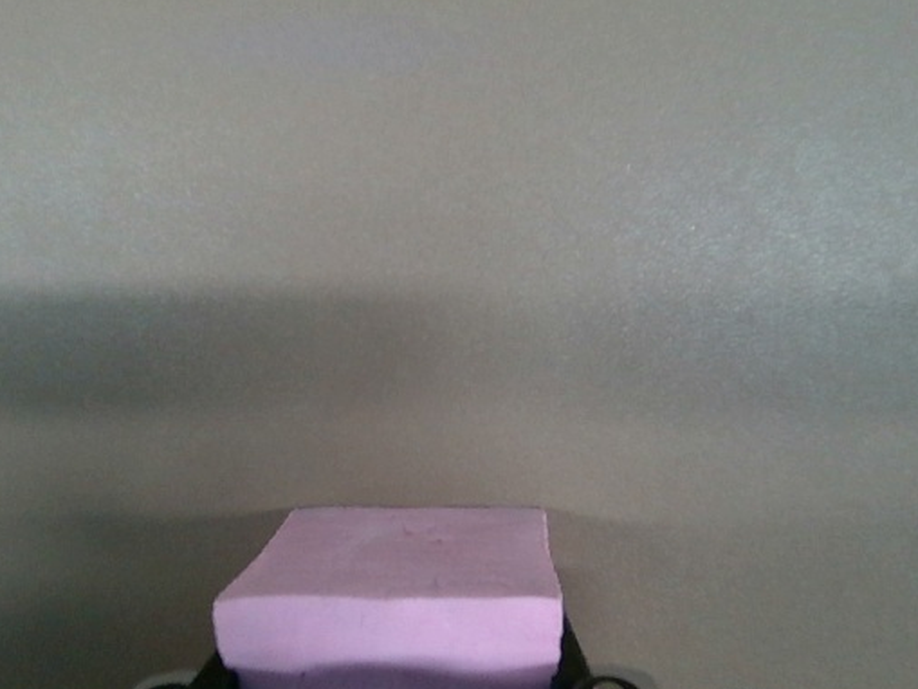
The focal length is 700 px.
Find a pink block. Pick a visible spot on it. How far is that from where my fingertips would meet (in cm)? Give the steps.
Where the fingertips would meet: at (407, 623), depth ≈ 16.4 cm
Pink block: at (390, 637), depth ≈ 11.7 cm
Forward = object depth − fingertip depth = 11.7 − 16.4 = -4.7 cm
Right of the fingertips ≈ 0.0 cm
Down from the fingertips ≈ -1.4 cm
Total distance = √(forward² + right² + down²) = √((-4.7)² + 0.0² + (-1.4)²) = 4.9 cm
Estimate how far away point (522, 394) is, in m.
0.171
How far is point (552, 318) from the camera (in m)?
0.169
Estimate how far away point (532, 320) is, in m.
0.169
